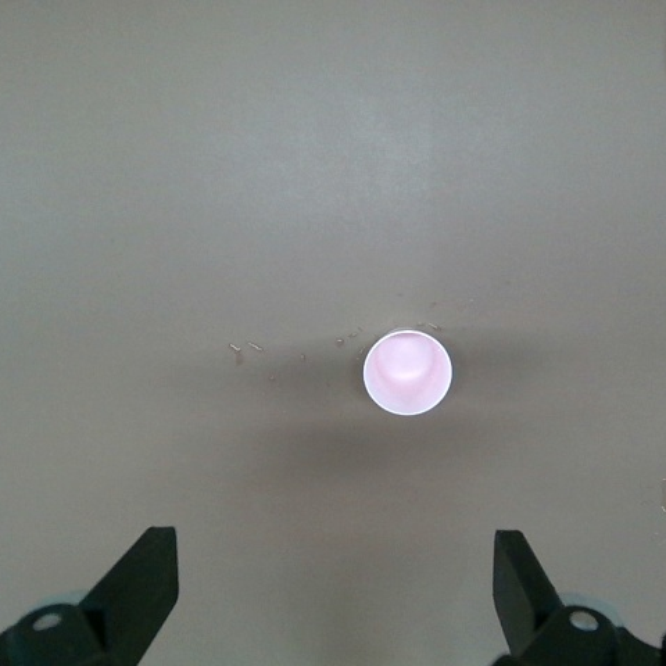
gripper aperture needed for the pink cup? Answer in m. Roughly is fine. 0.08 m
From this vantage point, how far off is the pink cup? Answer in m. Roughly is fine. 0.53 m
